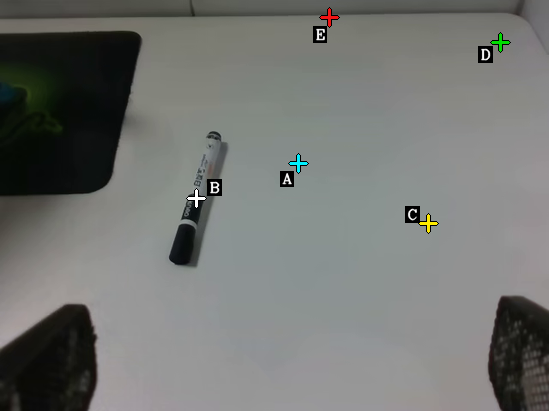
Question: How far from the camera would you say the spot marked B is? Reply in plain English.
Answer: From the viewpoint of this photo, the spot marked B is 17.4 inches away.

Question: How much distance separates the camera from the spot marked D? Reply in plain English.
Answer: The estimated depth of the spot marked D from the camera is 23.1 inches.

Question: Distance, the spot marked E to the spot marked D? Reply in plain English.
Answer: The estimated distance from the spot marked D to the spot marked E is 7.7 inches.

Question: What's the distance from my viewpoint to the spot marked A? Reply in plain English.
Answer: From where the picture was taken, the spot marked A is about 18.9 inches away.

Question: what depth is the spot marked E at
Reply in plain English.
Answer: The spot marked E lies at roughly 24.6 inches from the camera.

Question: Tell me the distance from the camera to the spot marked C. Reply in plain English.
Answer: In this image, the depth of the spot marked C is roughly 17.2 inches.

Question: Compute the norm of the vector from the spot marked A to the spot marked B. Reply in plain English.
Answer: Straight-line distance, the spot marked A to the spot marked B: 4.1 inches.

